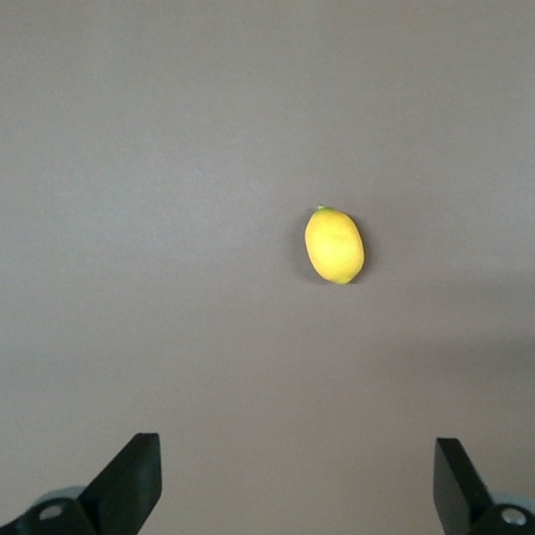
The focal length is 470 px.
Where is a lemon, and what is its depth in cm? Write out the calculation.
Location: (332, 238)
Endpoints: (324, 207), (344, 283)
Size in the image = sqrt((344 - 324)^2 + (283 - 207)^2) = 79 px
Physical size: about 8.9 cm
Depth = focal length * physical size / size in the image = 470 * 8.9 / 79 = 52.9 cm
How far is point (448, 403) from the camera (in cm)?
58.2
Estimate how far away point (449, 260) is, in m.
0.565
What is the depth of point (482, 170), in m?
0.552
